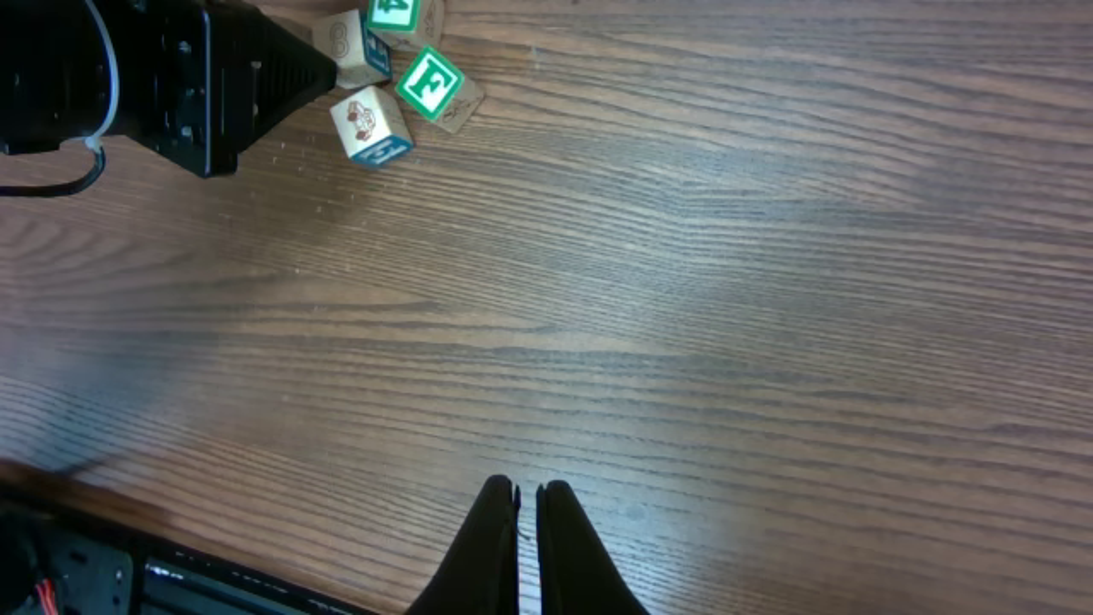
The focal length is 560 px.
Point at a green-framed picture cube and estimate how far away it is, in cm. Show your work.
Location: (438, 91)
Opposite edges: (410, 66), (469, 116)
Apparent size = √((469 - 410)² + (116 - 66)²) = 77 px
Real size ≈ 4.0 cm
Depth = focal length · real size / apparent size = 560 · 4.0 / 77 = 29.1 cm
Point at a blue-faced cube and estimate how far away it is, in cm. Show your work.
Location: (369, 122)
Opposite edges: (356, 94), (386, 163)
Apparent size = √((386 - 356)² + (163 - 94)²) = 75 px
Real size ≈ 4.1 cm
Depth = focal length · real size / apparent size = 560 · 4.1 / 75 = 30.6 cm
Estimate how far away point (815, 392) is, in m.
0.283
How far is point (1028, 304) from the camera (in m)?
0.259
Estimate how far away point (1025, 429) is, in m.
0.262
